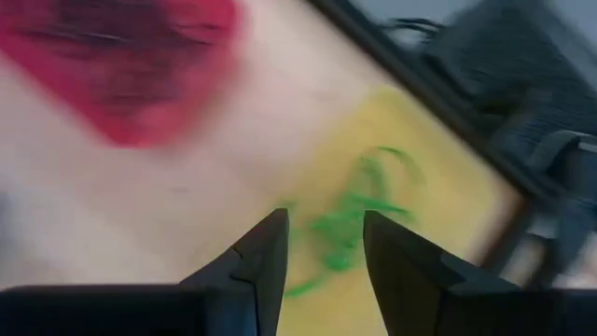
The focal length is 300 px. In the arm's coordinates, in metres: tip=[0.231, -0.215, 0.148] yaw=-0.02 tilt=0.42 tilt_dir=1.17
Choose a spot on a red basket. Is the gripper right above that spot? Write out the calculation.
Red basket: pixel (140, 119)
Spot straight below the gripper: (282, 196)
Error right in the image: about -0.116 m
Error up in the image: about 0.063 m
Image right, in the arm's axes = (cos(yaw), sin(yaw)) = (cos(-0.02), sin(-0.02)) = (1.000, -0.020)
Image up, in the arm's axes = (-sin(yaw), cos(yaw)) = (0.020, 1.000)
Move = error right * image right + error up * image up = -0.116 * (1.000, -0.020) + 0.063 * (0.020, 1.000) = (-0.115, 0.065) m
New position = tip + move = (0.231, -0.215) + (-0.115, 0.065) = (0.116, -0.150) m
Distance to move = sqrt((-0.115)^2 + 0.065^2) = 0.132 m
Lined up (within 0.02 m)? 0.132 >= 0.02, so no
